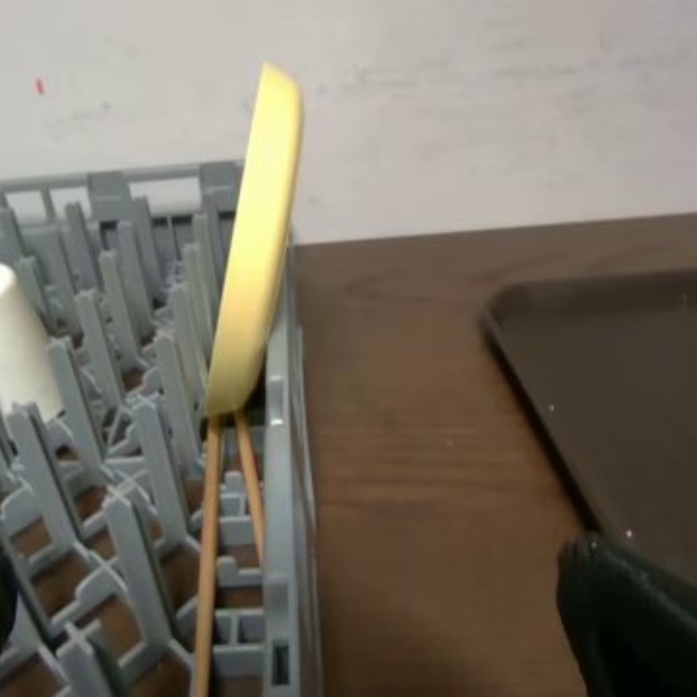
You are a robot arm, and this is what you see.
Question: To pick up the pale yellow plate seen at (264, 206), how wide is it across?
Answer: 2.1 centimetres

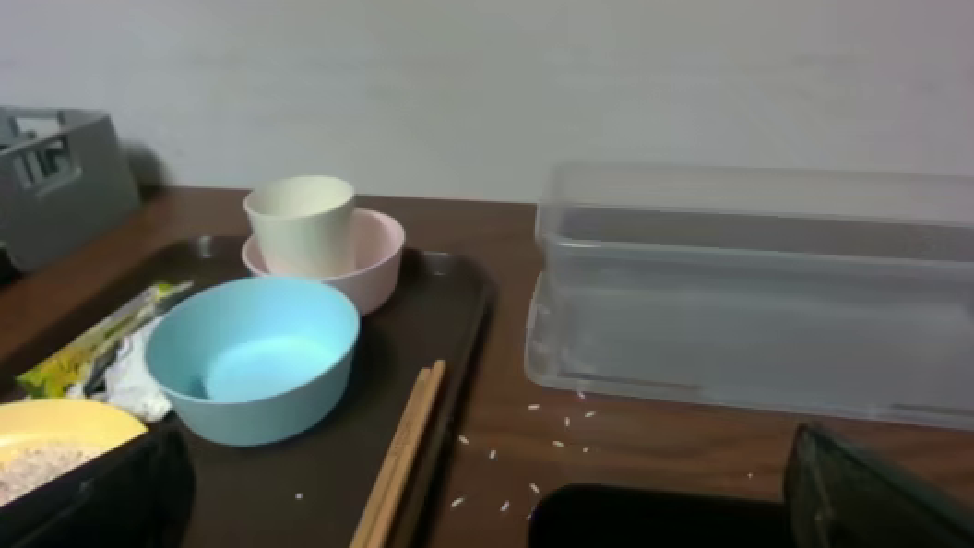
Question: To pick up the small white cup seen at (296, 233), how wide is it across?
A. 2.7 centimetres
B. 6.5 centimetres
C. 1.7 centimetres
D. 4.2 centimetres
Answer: B.

